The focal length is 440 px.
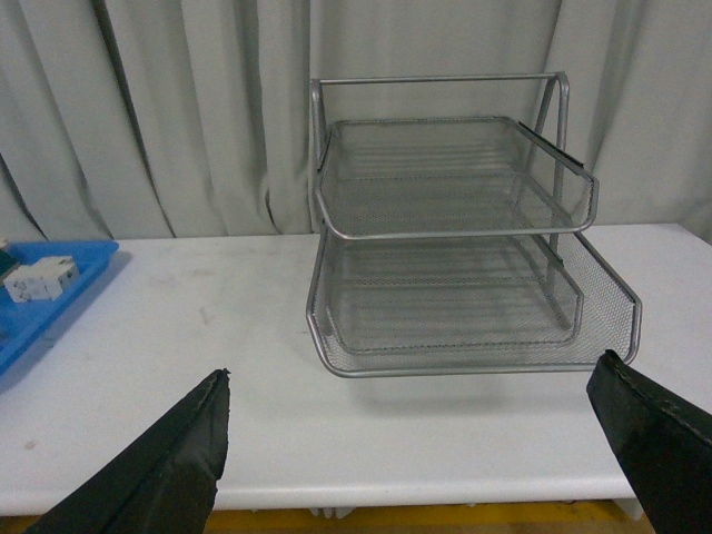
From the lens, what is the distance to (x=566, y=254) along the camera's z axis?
18.59 inches

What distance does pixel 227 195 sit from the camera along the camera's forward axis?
2.264ft

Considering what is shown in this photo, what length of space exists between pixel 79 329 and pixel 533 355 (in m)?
0.535

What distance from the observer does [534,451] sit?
0.392 metres

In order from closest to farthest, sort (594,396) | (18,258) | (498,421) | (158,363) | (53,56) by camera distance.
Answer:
1. (594,396)
2. (498,421)
3. (158,363)
4. (53,56)
5. (18,258)

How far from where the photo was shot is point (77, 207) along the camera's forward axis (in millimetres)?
705

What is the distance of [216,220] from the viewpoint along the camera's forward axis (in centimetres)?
73.2

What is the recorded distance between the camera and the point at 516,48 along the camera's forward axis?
60.6 centimetres

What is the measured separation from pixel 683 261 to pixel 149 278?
80.3 centimetres

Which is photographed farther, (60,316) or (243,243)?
(243,243)

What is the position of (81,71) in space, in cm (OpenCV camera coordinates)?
(-36.6, -26.8, 58.5)

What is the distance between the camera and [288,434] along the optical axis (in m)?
0.415

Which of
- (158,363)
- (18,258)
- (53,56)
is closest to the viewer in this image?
(158,363)

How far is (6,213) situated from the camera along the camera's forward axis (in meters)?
0.735

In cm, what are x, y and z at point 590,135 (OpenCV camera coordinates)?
(34.4, -20.2, 64.7)

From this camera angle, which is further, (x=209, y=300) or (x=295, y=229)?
(x=295, y=229)

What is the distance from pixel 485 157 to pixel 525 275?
0.200 metres

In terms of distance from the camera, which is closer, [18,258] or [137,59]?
[137,59]

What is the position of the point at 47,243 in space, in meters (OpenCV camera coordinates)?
(-0.500, -0.048, 0.710)

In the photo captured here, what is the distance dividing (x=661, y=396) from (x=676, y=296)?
629 mm

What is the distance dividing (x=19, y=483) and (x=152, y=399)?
122mm

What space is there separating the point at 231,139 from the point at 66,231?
0.342m

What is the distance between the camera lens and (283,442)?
1.338 feet
